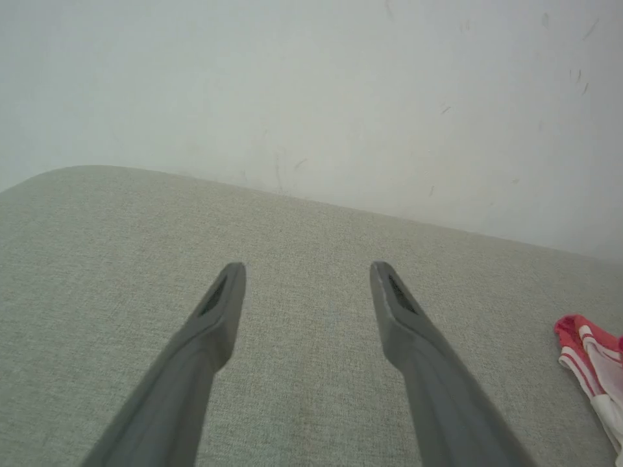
Query: Give me the depth of point (505, 43). Report lengths in centimetres. Don't use digits.
Result: Forty centimetres
Query: Judge whether point (121, 140) lies more than 100 centimetres away from the camera.
Result: Nope
Query: So how much further back is point (285, 150) than point (370, 24), then? Report lengths in centimetres. Don't use digits.
Result: Eleven centimetres
Query: In terms of distance to the camera, which is greater: point (260, 389) or point (283, 151)?
Result: Point (283, 151)
